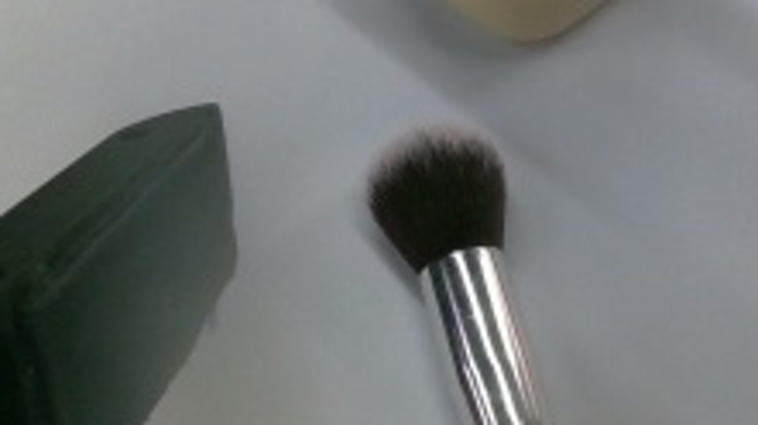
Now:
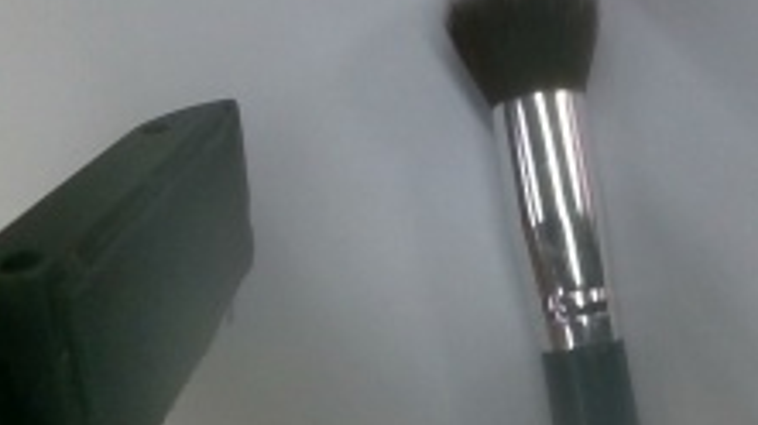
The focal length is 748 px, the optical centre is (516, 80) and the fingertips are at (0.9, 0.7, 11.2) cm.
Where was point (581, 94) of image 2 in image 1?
[498, 249]
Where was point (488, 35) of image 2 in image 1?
[408, 206]
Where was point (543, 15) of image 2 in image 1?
[454, 181]
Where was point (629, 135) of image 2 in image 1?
[546, 283]
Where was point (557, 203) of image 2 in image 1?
[487, 350]
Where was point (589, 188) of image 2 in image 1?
[516, 333]
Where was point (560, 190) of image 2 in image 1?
[488, 337]
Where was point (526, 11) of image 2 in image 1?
[439, 180]
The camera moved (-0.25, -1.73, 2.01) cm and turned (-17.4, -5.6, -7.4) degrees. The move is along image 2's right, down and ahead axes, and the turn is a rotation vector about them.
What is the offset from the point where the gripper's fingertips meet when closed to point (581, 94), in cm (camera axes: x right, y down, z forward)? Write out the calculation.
Match in image 1: (498, 249)
Lens distortion: small
Corrected for the turn = (498, 249) rotated by (17.4, 5.6, 7.4) degrees = (565, 21)
Shift in y = 21 - 94 = -73 px
Pixels from centre = 21 - 80 = -59 px
Depth = (focal length * move down - pixels from centre * move ahead) / shift = (748 * (-1.73) - (-59) * 2.01) / (-73) = (-1294.04 - (-118.59)) / (-73) = -1175.45 / (-73) = 16.1 cm
Right of the camera = (x - centre x) * depth / focal length = (581 - 516) * 16.1 / 748 = 1.4 cm
Down from the camera = (y - centre y) * depth / focal length = (94 - 80) * 16.1 / 748 = 0.3 cm
From the fingertips = (right, down, depth) - fingertips = (1.4, 0.3, 16.1) - (0.9, 0.7, 11.2) = (0.5, -0.4, 4.9) cm
Is that point where the fingertips would close? no
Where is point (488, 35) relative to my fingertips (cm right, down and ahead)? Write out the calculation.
Match in image 1: (408, 206)
Lens distortion: small
Corrected for the turn = (408, 206) rotated by (17.4, 5.6, 7.4) degrees = (482, -33)
Shift in y = -33 - 35 = -68 px
Pixels from centre = -33 - 80 = -113 px
Depth = (focal length * move down - pixels from centre * move ahead) / shift = (748 * (-1.73) - (-113) * 2.01) / (-68) = (-1294.04 - (-227.13)) / (-68) = -1066.91 / (-68) = 15.7 cm
Right of the camera = (x - centre x) * depth / focal length = (488 - 516) * 15.7 / 748 = -0.6 cm
Down from the camera = (y - centre y) * depth / focal length = (35 - 80) * 15.7 / 748 = -0.9 cm
From the fingertips = (right, down, depth) - fingertips = (-0.6, -0.9, 15.7) - (0.9, 0.7, 11.2) = (-1.5, -1.6, 4.5) cm
Is that point where the fingertips would close? no
